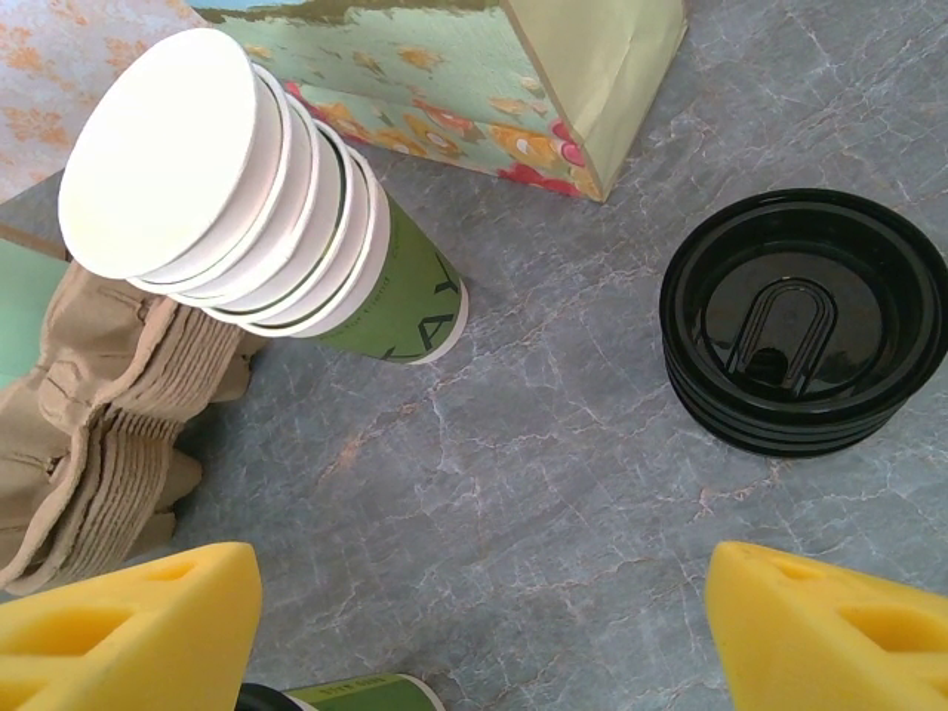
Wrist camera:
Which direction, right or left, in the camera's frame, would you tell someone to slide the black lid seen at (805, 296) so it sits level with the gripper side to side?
left
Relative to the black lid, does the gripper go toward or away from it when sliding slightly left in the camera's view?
away from
